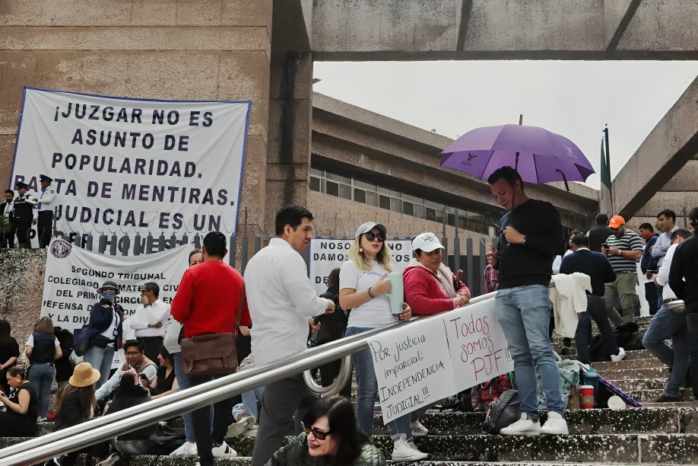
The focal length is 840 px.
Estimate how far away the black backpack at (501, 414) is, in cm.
563.7
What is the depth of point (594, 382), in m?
6.578
